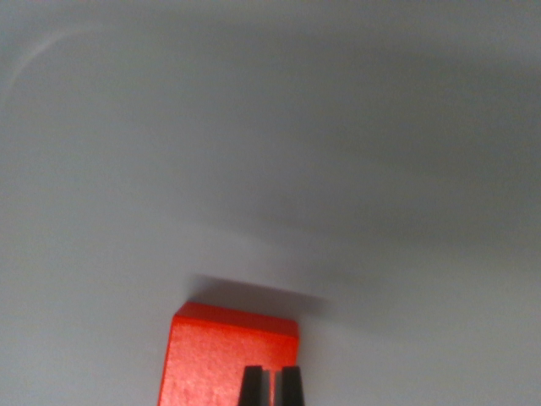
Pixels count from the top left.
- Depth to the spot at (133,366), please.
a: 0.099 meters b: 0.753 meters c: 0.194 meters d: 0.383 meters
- c: 0.194 meters
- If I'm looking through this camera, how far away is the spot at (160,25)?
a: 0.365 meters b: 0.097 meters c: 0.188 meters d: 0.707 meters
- c: 0.188 meters
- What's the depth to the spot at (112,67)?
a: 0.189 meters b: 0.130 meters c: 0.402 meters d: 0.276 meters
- a: 0.189 meters
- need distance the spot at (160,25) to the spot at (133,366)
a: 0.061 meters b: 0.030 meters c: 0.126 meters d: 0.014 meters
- c: 0.126 meters
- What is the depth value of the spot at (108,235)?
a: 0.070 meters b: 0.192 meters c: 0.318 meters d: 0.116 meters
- b: 0.192 meters
